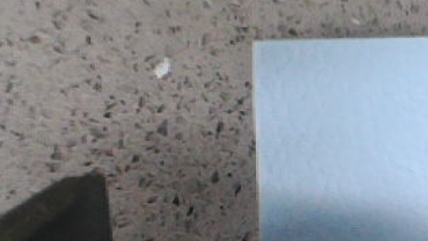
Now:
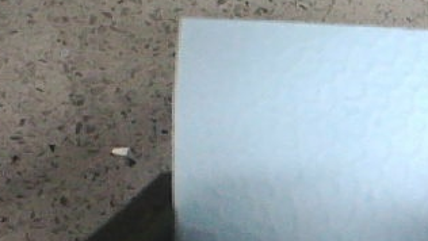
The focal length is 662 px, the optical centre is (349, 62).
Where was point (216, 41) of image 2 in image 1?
moved
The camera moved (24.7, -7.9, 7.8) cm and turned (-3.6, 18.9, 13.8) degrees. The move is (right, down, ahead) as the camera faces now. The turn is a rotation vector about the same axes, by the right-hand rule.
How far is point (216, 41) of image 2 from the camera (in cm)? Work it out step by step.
In image 1: it moved, so can't triangulate
Estimated depth: about 10.4 cm
